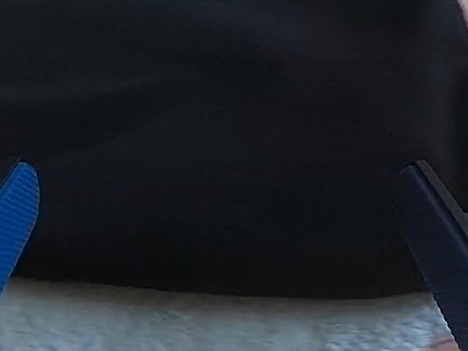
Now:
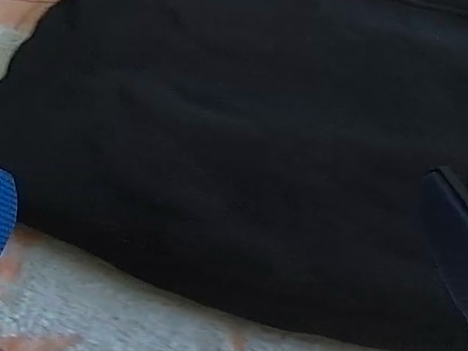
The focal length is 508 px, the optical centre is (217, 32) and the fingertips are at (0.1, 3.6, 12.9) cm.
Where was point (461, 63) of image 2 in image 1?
[118, 9]
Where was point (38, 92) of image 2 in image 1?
out of view
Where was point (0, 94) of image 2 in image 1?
out of view
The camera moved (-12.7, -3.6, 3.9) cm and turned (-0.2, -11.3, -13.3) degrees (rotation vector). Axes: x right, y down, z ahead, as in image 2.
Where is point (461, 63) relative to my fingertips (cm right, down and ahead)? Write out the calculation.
Match in image 1: (118, 9)
Lens distortion: too large to triangulate
Depth ≈ 25.0 cm
Right of the camera ≈ 13.2 cm
Down from the camera ≈ 1.7 cm
From the fingertips = (right, down, depth) - fingertips = (13.2, 1.7, 25.0) - (0.1, 3.6, 12.9) = (13.1, -1.9, 12.1) cm
If I closed now, would that point be between the fingertips? no
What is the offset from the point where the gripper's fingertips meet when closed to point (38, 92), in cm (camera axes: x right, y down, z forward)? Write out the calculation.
Match in image 1: out of view, so can't triangulate
Depth ≈ 25.6 cm
Right of the camera ≈ -9.5 cm
Down from the camera ≈ 3.2 cm
From the fingertips = (right, down, depth) - fingertips = (-9.5, 3.2, 25.6) - (0.1, 3.6, 12.9) = (-9.6, -0.4, 12.7) cm
If I closed now, would that point be between the fingertips? no
